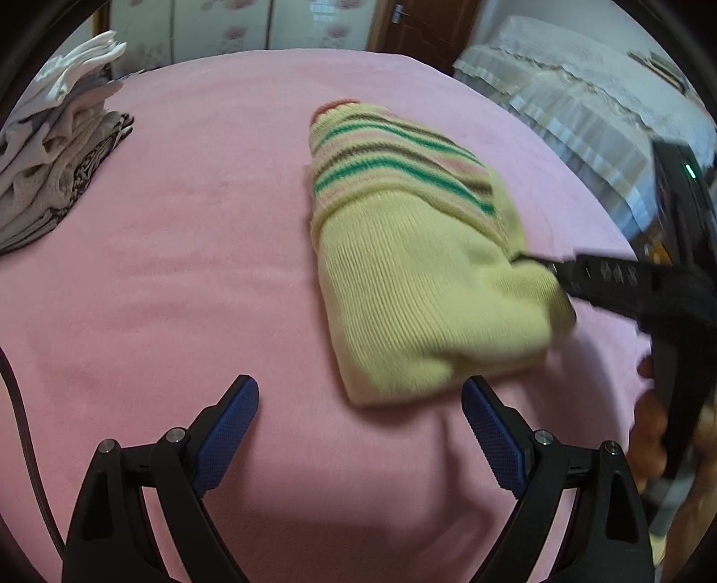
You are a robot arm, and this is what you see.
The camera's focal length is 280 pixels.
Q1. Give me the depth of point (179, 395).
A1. about 0.112 m

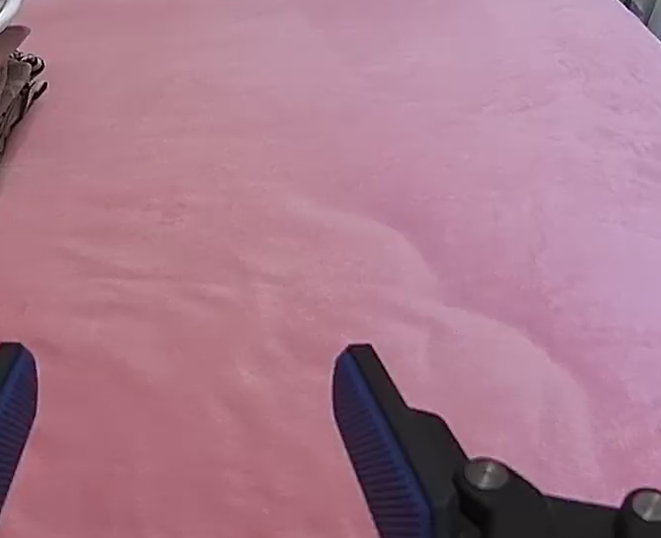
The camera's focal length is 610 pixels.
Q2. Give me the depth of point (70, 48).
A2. about 0.776 m

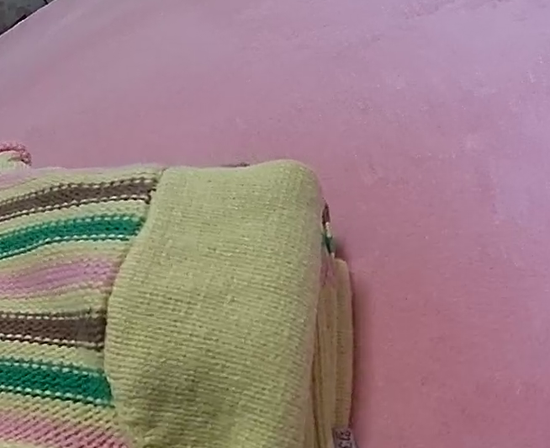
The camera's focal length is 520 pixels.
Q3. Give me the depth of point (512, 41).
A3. about 0.236 m

